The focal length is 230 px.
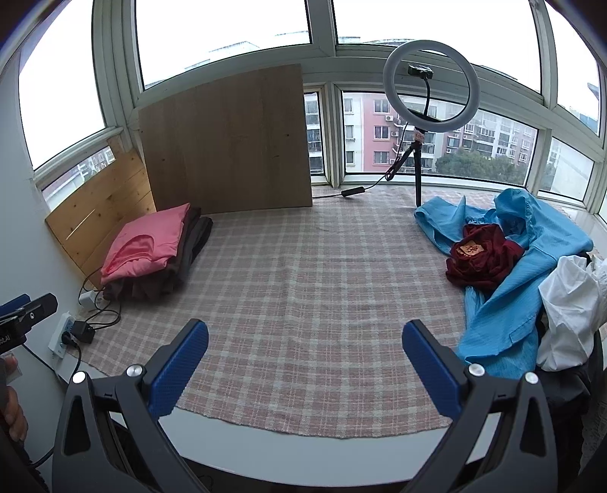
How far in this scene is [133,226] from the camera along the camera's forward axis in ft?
1.70

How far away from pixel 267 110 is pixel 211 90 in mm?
186

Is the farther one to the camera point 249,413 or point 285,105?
point 285,105

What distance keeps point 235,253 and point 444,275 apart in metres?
0.47

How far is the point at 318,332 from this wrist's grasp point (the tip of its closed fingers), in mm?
251

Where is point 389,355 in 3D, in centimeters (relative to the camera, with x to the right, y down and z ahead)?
(12.8, 15.8, 31.4)

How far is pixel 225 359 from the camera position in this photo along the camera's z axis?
33.4cm

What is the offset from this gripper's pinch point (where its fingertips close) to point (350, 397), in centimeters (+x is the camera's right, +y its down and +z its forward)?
(6.2, 16.4, 14.5)

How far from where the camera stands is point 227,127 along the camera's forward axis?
559 millimetres

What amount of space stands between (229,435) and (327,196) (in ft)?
2.12

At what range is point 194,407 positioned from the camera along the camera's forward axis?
269 millimetres

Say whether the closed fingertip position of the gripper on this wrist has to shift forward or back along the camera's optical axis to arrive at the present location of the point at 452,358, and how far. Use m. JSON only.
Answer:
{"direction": "back", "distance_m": 0.059}

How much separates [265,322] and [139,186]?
0.70 metres

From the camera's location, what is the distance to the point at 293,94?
0.51m

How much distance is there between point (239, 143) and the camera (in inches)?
22.86

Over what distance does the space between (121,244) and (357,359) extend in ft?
2.00

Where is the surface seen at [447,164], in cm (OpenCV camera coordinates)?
(51.7, -31.8, 68.7)

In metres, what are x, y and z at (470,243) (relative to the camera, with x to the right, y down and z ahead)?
(0.365, -0.020, 0.418)

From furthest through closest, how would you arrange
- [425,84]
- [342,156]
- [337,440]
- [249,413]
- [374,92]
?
[342,156]
[374,92]
[425,84]
[249,413]
[337,440]

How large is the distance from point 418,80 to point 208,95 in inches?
23.11

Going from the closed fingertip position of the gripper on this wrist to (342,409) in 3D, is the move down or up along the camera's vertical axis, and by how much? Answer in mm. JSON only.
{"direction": "down", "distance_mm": 177}

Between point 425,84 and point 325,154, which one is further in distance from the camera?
point 325,154

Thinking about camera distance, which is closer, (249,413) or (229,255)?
(249,413)

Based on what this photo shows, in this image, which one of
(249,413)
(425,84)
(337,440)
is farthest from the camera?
(425,84)

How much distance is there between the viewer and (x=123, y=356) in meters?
0.33

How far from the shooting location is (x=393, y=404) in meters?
0.26

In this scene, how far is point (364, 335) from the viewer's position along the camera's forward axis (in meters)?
0.35
